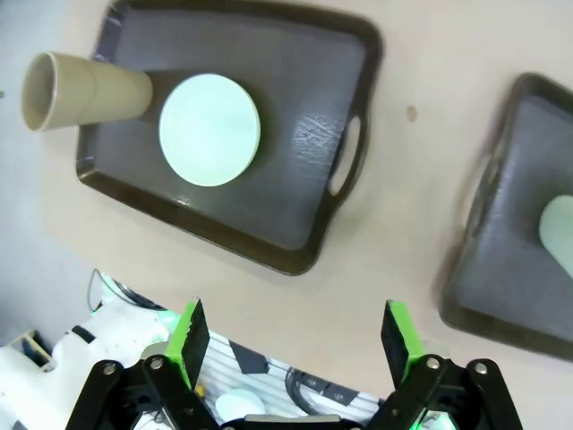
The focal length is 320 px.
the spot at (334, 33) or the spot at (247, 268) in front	The spot at (334, 33)
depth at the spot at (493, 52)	258 millimeters
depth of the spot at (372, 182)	335 millimeters
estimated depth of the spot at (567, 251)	210 millimeters
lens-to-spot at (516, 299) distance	310 millimeters
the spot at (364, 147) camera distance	293 millimeters
